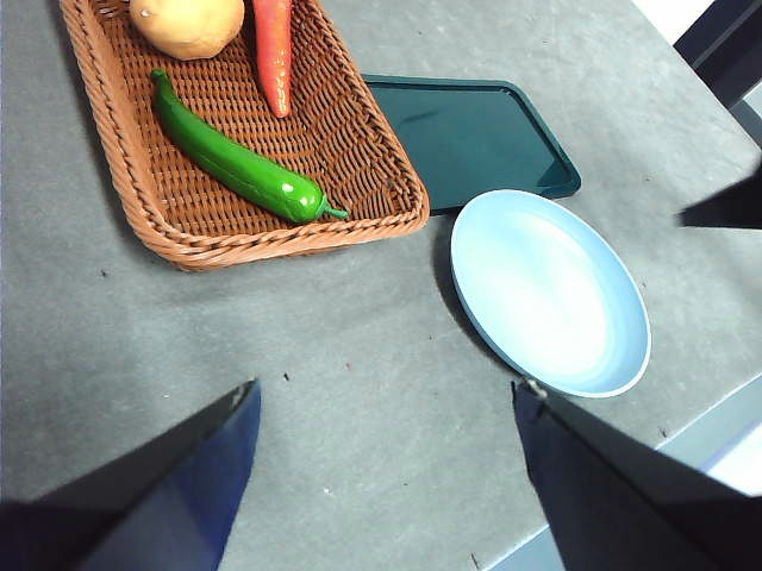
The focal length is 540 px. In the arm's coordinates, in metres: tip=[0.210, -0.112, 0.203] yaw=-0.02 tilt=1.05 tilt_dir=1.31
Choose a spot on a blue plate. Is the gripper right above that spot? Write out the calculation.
Blue plate: at (594, 358)
Going straight down, the gripper lands at: (244, 550)
Offset right in the picture: about 0.269 m
Offset up in the picture: about 0.168 m
Picture right, in the arm's axes = (cos(yaw), sin(yaw)) = (cos(-0.02), sin(-0.02)) = (1.000, -0.020)
Picture up, in the arm's axes = (-sin(yaw), cos(yaw)) = (0.020, 1.000)
Move = offset right * picture right + offset up * picture up = 0.269 * (1.000, -0.020) + 0.168 * (0.020, 1.000) = (0.272, 0.163) m
Goal = tip + move = (0.210, -0.112) + (0.272, 0.163) = (0.482, 0.051) m
Distance to move = sqrt(0.272^2 + 0.163^2) = 0.317 m
Lined up (within 0.02 m)? 0.317 >= 0.02, so no
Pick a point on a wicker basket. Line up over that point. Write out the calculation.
Wicker basket: at (131, 180)
Going straight down, the gripper lands at: (244, 550)
Offset right in the picture: about -0.098 m
Offset up in the picture: about 0.158 m
Picture right, in the arm's axes = (cos(yaw), sin(yaw)) = (cos(-0.02), sin(-0.02)) = (1.000, -0.020)
Picture up, in the arm's axes = (-sin(yaw), cos(yaw)) = (0.020, 1.000)
Move = offset right * picture right + offset up * picture up = -0.098 * (1.000, -0.020) + 0.158 * (0.020, 1.000) = (-0.095, 0.160) m
Goal = tip + move = (0.210, -0.112) + (-0.095, 0.160) = (0.115, 0.048) m
Distance to move = sqrt((-0.095)^2 + 0.160^2) = 0.186 m
Lined up before moving (within 0.02 m)? 0.186 >= 0.02, so no
